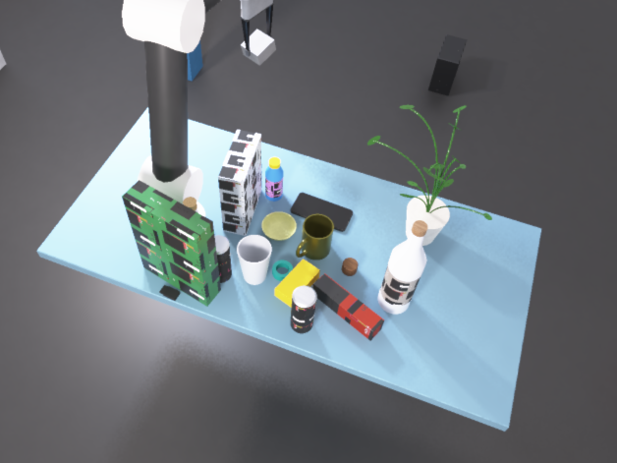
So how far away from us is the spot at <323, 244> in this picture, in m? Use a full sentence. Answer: Along the camera's viewing axis, the spot at <323, 244> is 1.43 metres out.
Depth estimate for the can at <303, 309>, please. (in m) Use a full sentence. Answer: The range from the camera to the can at <303, 309> is 1.26 metres.
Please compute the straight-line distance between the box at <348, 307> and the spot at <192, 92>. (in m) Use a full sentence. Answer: The distance of the box at <348, 307> from the spot at <192, 92> is about 1.85 metres.
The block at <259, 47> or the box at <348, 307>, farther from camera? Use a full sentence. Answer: When the block at <259, 47> and the box at <348, 307> are compared by camera distance, the farther is the block.
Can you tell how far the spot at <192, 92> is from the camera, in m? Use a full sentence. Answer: Measured from the camera, the spot at <192, 92> is 2.86 metres away.
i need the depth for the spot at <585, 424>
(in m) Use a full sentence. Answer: The camera sees the spot at <585, 424> at a depth of 2.02 metres.
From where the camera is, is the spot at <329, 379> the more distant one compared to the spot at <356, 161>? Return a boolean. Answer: false
